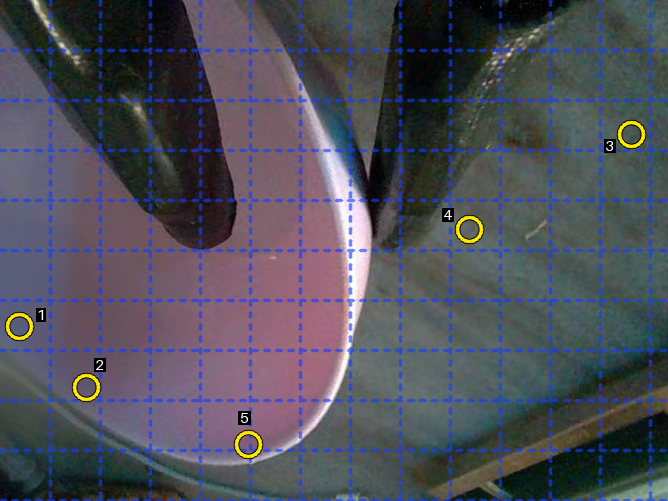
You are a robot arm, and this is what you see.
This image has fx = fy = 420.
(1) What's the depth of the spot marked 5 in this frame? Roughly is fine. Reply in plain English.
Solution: The distance from the camera to the spot marked 5 is 0.12 meters.
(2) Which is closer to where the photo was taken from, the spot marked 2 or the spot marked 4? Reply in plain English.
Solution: Looking at the spot marked 2 and the spot marked 4, the camera sits closer to the spot marked 2.
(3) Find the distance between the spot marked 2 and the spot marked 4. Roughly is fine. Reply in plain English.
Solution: Measured point to point, the spot marked 2 and the spot marked 4 are 0.15 meters apart.
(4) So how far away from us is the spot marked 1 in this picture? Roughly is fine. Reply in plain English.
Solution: Along the camera's viewing axis, the spot marked 1 is 0.15 meters out.
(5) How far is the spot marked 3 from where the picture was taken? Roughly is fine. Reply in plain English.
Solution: From the viewpoint of this photo, the spot marked 3 is 0.15 meters away.
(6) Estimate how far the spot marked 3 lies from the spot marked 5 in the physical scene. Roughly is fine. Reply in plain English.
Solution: A string stretched from the spot marked 5 to the spot marked 3 would measure 0.16 meters.
